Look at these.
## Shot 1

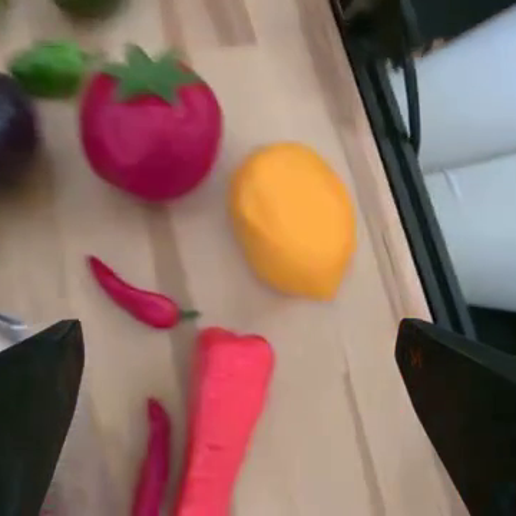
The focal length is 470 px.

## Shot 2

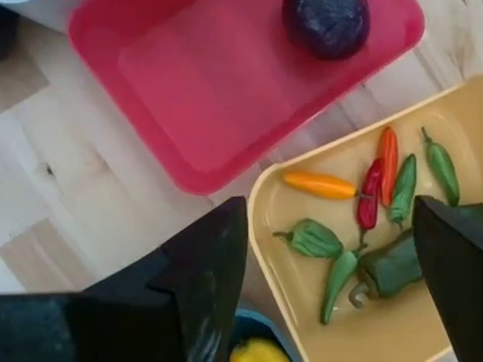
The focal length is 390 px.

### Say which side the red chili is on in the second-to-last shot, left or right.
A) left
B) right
A)

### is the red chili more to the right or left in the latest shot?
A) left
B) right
B)

